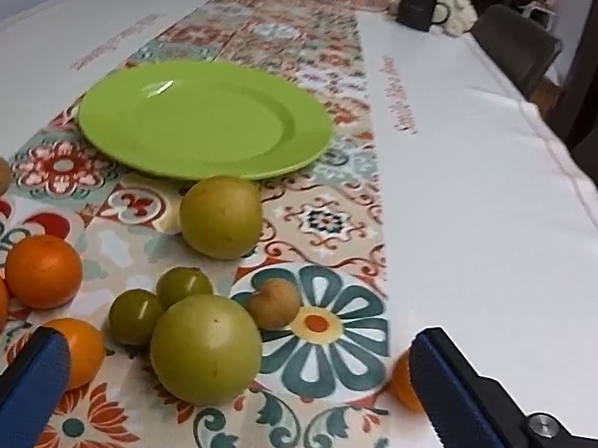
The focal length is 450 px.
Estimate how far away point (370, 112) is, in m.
0.47
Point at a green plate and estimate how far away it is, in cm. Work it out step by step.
Location: (205, 119)
Edges: (75, 121), (332, 121)
Span in the image = 332 - 75 = 257 px
Real span ≈ 22.0 cm
Distance = focal length * real span / span in the image = 450 * 22.0 / 257 = 38.5 cm
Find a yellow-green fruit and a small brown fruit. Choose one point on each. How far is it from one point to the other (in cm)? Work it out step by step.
Yellow-green fruit: pixel (221, 216), depth ≈ 23.9 cm
Small brown fruit: pixel (275, 303), depth ≈ 21.7 cm
Offset across the image ≈ 5.1 cm
Depth offset = 23.9 - 21.7 = 2.2 cm
Straight-line distance = sqrt(offset across the image^2 + depth offset^2) = sqrt(5.1^2 + 2.2^2) = 5.6 cm
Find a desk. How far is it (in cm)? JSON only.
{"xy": [486, 154], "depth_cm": 43.4}
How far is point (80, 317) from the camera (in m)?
0.22
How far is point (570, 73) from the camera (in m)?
1.51
